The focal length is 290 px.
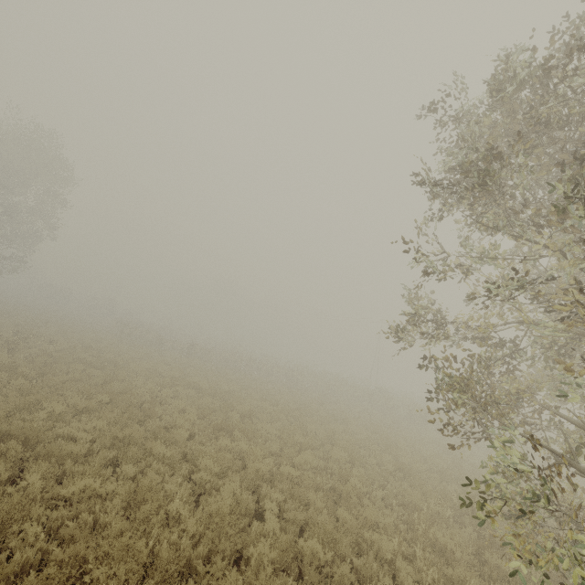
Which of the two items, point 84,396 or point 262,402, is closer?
point 84,396

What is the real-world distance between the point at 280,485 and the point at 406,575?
11.7ft

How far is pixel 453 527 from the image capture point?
818 centimetres

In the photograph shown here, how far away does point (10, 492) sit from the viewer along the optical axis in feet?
17.0

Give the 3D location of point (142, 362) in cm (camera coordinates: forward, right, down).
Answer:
(1950, -1002, 466)

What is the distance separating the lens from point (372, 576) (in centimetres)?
539

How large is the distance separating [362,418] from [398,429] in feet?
8.14

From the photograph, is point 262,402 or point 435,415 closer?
point 262,402

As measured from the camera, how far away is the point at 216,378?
20781mm

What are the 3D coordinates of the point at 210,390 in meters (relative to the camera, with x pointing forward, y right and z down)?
(16.06, -4.49, 5.40)

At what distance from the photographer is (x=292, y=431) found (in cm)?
1270

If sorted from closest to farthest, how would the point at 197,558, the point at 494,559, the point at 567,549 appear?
the point at 567,549 < the point at 197,558 < the point at 494,559

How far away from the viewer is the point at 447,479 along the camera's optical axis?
39.6 feet

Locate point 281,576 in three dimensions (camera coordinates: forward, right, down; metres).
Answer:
(5.16, -0.19, 5.01)

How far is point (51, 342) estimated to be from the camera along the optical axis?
1714 centimetres

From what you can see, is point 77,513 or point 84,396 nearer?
point 77,513

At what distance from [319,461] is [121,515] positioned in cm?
661

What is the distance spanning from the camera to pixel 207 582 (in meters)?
4.73

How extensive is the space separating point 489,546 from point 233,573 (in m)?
6.67

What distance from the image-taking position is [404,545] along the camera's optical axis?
22.0 feet

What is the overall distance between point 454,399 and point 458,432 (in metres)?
0.63

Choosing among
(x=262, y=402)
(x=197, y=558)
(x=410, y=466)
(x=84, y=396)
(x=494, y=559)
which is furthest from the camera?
(x=262, y=402)
